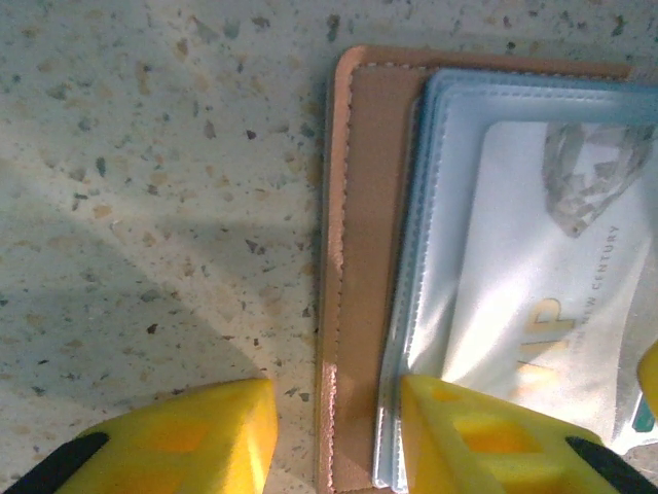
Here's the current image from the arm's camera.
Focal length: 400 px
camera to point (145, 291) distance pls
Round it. Looks like 0.08 m.
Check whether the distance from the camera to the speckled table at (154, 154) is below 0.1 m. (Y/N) Y
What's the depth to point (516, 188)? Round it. About 0.08 m.
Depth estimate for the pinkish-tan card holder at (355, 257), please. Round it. About 0.08 m from the camera.
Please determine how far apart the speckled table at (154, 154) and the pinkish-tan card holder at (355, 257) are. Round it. Close to 0.04 m.
